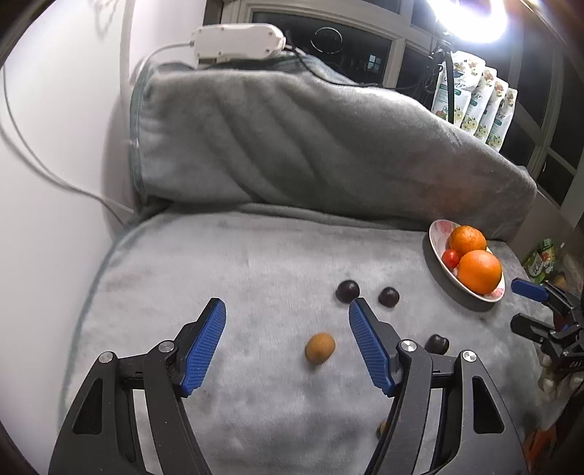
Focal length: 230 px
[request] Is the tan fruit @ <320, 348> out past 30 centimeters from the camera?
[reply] No.
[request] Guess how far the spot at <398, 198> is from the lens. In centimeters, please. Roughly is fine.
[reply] About 30 centimeters.
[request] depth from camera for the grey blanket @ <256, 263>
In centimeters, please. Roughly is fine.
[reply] About 25 centimeters.
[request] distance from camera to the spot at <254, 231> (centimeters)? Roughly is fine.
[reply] About 29 centimeters.
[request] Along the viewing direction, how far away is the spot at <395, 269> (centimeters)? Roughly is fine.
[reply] About 27 centimeters.
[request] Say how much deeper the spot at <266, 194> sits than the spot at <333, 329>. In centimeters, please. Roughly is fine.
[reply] About 10 centimeters.
